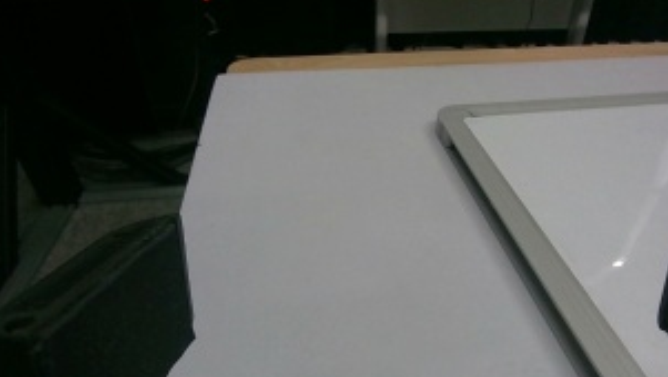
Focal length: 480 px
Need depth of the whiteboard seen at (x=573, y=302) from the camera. 19.0 centimetres
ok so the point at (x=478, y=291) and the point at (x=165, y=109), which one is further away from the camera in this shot The point at (x=165, y=109)
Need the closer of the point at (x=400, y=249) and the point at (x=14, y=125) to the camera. The point at (x=400, y=249)
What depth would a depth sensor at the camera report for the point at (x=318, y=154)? 32.4 centimetres
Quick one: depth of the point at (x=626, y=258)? 21.4 centimetres
